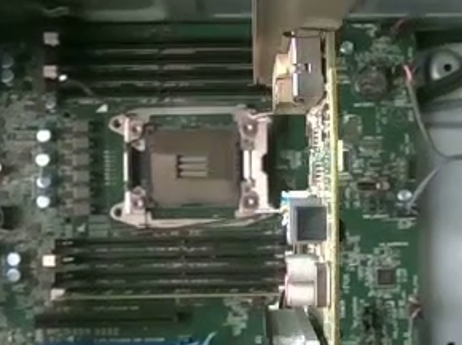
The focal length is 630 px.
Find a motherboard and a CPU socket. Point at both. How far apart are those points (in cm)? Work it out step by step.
Motherboard: at (129, 172), depth: about 39.4 cm
CPU socket: at (193, 159), depth: about 39.7 cm
Gap across the image: about 4.1 cm
Depth gap = 39.7 - 39.4 = 0.3 cm
Distance = sqrt(gap across the image^2 + depth gap^2) = sqrt(4.1^2 + 0.3^2) = 4.1 cm
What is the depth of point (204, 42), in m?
0.395
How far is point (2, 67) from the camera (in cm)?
39.4
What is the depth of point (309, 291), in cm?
15.0
